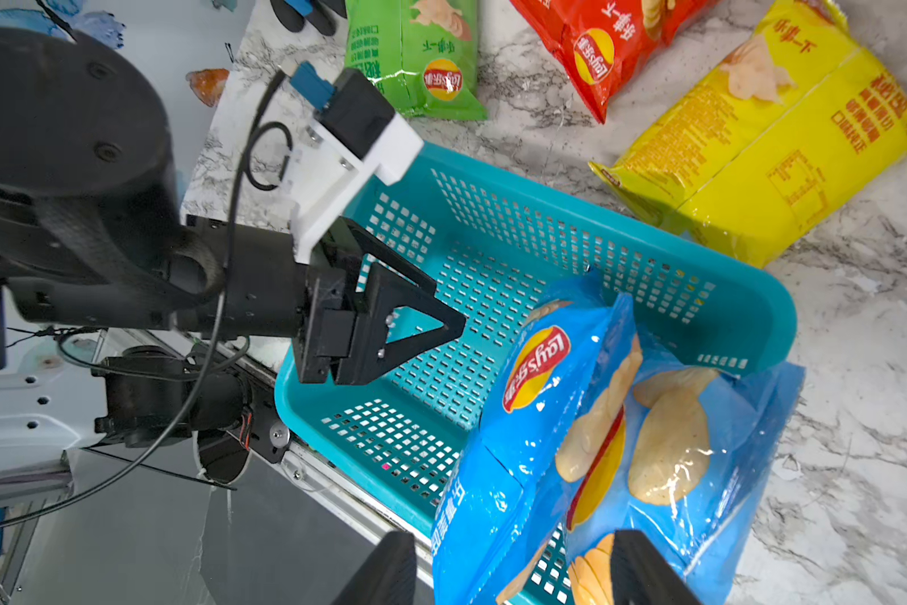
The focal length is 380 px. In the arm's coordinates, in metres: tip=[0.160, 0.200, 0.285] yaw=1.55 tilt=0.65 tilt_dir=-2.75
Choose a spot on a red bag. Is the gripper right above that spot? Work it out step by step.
Red bag: at (604, 36)
Going straight down, the gripper lands at: (549, 492)
Offset right in the picture ≈ 0.023 m
Offset up in the picture ≈ 0.324 m
Picture right, in the arm's axes = (cos(yaw), sin(yaw)) = (cos(1.55), sin(1.55)) = (0.021, 1.000)
Picture up, in the arm's axes = (-sin(yaw), cos(yaw)) = (-1.000, 0.021)
Move = offset right × picture right + offset up × picture up = 0.023 × (0.021, 1.000) + 0.324 × (-1.000, 0.021) = (-0.324, 0.030) m
Goal = tip + move = (0.160, 0.200) + (-0.324, 0.030) = (-0.164, 0.230) m
Distance to move = √((-0.324)² + 0.030²) = 0.325 m
Lined up (within 0.02 m)? 0.325 ≥ 0.02, so no
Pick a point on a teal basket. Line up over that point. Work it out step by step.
Teal basket: at (494, 233)
Going straight down, the gripper lands at: (549, 492)
Offset right in the picture ≈ -0.087 m
Offset up in the picture ≈ 0.183 m
Picture right, in the arm's axes = (cos(yaw), sin(yaw)) = (cos(1.55), sin(1.55)) = (0.021, 1.000)
Picture up, in the arm's axes = (-sin(yaw), cos(yaw)) = (-1.000, 0.021)
Move = offset right × picture right + offset up × picture up = -0.087 × (0.021, 1.000) + 0.183 × (-1.000, 0.021) = (-0.185, -0.083) m
Goal = tip + move = (0.160, 0.200) + (-0.185, -0.083) = (-0.025, 0.117) m
Distance to move = √((-0.185)² + (-0.083)²) = 0.203 m
Already lined up (within 0.02 m)? 0.203 ≥ 0.02, so no
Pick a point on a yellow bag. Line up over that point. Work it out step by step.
Yellow bag: at (801, 119)
Going straight down, the gripper lands at: (549, 492)
Offset right in the picture ≈ 0.160 m
Offset up in the picture ≈ 0.222 m
Picture right, in the arm's axes = (cos(yaw), sin(yaw)) = (cos(1.55), sin(1.55)) = (0.021, 1.000)
Picture up, in the arm's axes = (-sin(yaw), cos(yaw)) = (-1.000, 0.021)
Move = offset right × picture right + offset up × picture up = 0.160 × (0.021, 1.000) + 0.222 × (-1.000, 0.021) = (-0.219, 0.165) m
Goal = tip + move = (0.160, 0.200) + (-0.219, 0.165) = (-0.059, 0.365) m
Distance to move = √((-0.219)² + 0.165²) = 0.274 m
Already lined up (within 0.02 m)? 0.274 ≥ 0.02, so no
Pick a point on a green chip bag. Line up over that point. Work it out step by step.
Green chip bag: at (411, 48)
Going straight down, the gripper lands at: (549, 492)
Offset right in the picture ≈ -0.163 m
Offset up in the picture ≈ 0.354 m
Picture right, in the arm's axes = (cos(yaw), sin(yaw)) = (cos(1.55), sin(1.55)) = (0.021, 1.000)
Picture up, in the arm's axes = (-sin(yaw), cos(yaw)) = (-1.000, 0.021)
Move = offset right × picture right + offset up × picture up = -0.163 × (0.021, 1.000) + 0.354 × (-1.000, 0.021) = (-0.357, -0.156) m
Goal = tip + move = (0.160, 0.200) + (-0.357, -0.156) = (-0.197, 0.044) m
Distance to move = √((-0.357)² + (-0.156)²) = 0.390 m
Already lined up (within 0.02 m)? 0.390 ≥ 0.02, so no
